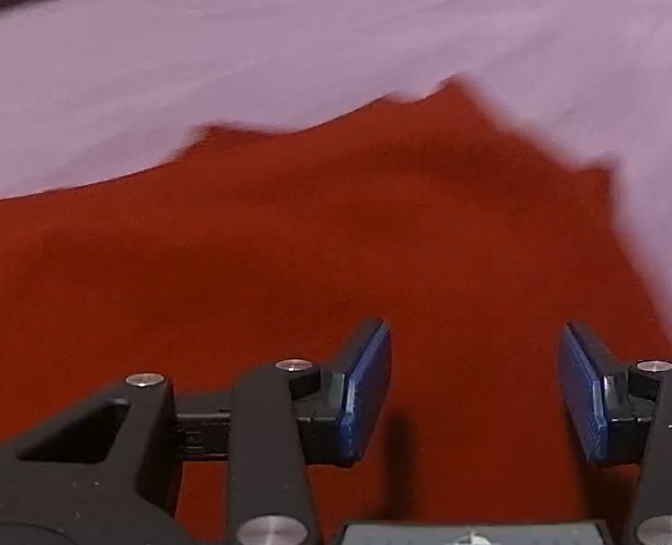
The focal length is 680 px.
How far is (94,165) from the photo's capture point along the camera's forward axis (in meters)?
0.37

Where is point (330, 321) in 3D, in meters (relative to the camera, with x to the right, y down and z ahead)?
(-0.002, 0.017, 0.231)

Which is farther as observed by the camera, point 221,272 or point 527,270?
point 221,272

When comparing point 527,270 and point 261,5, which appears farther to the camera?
point 261,5

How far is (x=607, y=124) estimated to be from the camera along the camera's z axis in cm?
28.8

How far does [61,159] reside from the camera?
39.0 centimetres

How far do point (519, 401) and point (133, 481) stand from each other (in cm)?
13.4

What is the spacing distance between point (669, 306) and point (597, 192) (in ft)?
0.18

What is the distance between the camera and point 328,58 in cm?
40.8

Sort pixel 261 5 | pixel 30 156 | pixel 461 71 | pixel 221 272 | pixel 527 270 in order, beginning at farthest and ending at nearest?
pixel 261 5 > pixel 30 156 > pixel 461 71 > pixel 221 272 > pixel 527 270

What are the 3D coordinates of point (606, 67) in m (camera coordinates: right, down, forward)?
(0.141, -0.107, 0.324)

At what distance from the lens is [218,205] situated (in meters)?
0.30

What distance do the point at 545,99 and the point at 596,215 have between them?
0.11 metres

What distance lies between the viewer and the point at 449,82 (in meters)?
0.32

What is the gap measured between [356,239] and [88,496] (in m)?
0.20

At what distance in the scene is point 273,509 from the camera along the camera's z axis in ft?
0.22

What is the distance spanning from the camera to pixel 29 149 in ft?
1.35

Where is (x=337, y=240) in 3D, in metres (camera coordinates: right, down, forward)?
(0.000, -0.012, 0.260)

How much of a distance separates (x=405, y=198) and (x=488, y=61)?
13.8 cm

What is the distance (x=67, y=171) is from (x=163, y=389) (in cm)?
31.8

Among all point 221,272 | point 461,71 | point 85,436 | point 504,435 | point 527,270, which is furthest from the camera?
point 461,71

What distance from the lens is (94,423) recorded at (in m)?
0.09

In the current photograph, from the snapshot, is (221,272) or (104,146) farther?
(104,146)
